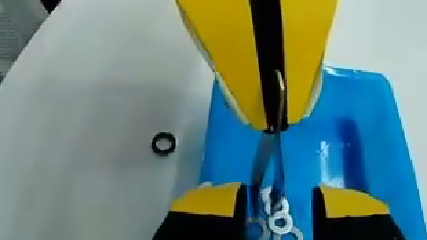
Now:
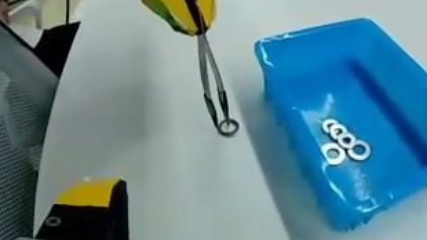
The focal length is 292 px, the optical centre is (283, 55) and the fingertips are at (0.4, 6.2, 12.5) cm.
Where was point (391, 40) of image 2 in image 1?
[398, 116]
